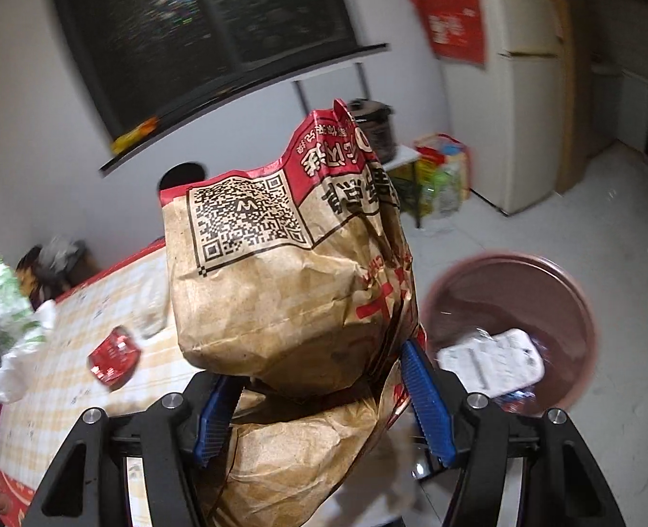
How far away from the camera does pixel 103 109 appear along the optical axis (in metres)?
1.04

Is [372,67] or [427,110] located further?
[427,110]

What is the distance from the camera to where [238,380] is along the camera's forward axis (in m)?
0.09

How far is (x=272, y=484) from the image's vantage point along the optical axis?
0.07 m

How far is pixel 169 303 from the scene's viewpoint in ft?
1.58

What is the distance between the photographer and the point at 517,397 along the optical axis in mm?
357

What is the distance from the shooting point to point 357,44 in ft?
4.21

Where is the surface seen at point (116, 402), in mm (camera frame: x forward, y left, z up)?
(347, 332, -221)

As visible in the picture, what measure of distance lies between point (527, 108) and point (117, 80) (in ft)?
6.49

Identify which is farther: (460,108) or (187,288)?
(460,108)

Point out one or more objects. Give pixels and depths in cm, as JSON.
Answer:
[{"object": "white wrapper", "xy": [493, 362], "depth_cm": 40.5}, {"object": "creased brown paper bag", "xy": [286, 293], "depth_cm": 7.7}, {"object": "round brown bin", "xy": [560, 293], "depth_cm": 32.4}]

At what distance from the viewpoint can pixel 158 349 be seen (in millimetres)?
406

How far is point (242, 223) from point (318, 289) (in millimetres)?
30

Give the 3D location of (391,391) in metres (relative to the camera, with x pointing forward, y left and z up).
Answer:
(0.102, -0.026, -0.048)

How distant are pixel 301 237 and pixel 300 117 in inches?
58.23

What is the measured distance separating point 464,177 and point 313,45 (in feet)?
3.63

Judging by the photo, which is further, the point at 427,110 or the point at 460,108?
the point at 427,110

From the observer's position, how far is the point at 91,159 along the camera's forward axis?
1071mm
